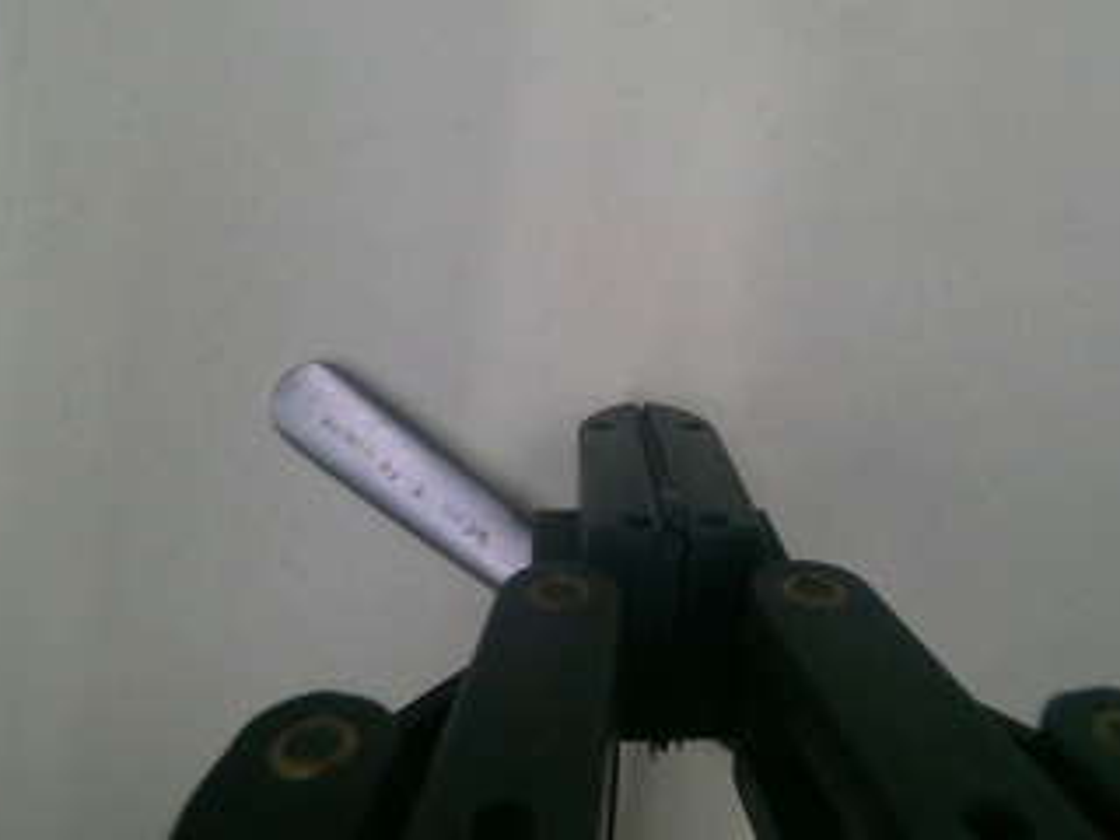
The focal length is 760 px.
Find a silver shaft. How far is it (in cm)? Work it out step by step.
Position in the image: (344, 428)
Endpoints: (379, 505), (427, 441)
Apparent span = √((427 − 379)² + (505 − 441)²) = 80 px
Actual span ≈ 1.2 cm
Depth = focal length × actual span ÷ apparent span = 760 × 1.2 ÷ 80 = 11.4 cm
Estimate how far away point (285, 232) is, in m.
0.114
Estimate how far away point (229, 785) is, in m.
0.050
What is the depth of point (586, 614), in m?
0.067
